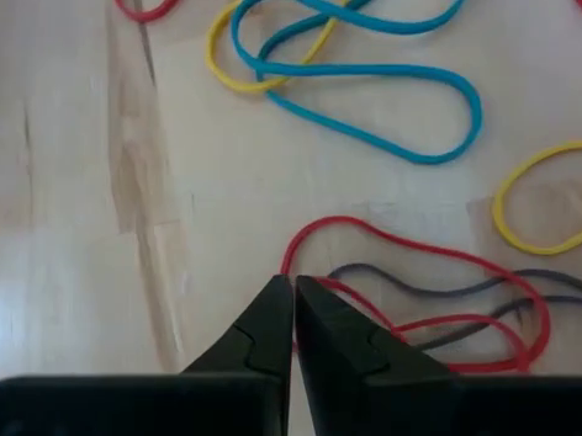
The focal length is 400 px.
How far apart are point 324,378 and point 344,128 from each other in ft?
0.255

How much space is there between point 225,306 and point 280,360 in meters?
0.067

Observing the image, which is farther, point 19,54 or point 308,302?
point 19,54

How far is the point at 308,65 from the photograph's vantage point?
126 mm

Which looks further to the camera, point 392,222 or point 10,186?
point 10,186

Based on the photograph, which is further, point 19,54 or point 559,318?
point 19,54

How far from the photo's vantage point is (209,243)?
129mm

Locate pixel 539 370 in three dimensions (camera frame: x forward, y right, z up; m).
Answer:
(0.111, 0.066, -0.041)

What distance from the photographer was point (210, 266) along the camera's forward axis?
0.421ft

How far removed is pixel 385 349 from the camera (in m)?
0.067

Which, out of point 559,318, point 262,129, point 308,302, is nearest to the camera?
point 308,302

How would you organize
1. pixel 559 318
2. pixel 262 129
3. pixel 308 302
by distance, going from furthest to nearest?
pixel 262 129 → pixel 559 318 → pixel 308 302

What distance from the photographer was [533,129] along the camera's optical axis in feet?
0.392

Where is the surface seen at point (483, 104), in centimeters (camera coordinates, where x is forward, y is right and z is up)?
(12.3, 5.6, 3.4)

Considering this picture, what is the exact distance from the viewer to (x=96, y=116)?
142 mm

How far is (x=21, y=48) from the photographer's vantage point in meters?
0.152

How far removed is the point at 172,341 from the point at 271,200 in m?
0.056

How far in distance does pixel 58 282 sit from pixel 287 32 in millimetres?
118

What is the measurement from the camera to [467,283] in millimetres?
116

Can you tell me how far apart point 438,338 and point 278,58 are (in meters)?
0.100

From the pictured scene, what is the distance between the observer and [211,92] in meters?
0.136

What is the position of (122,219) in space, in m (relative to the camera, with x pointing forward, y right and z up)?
(0.135, -0.059, -0.001)
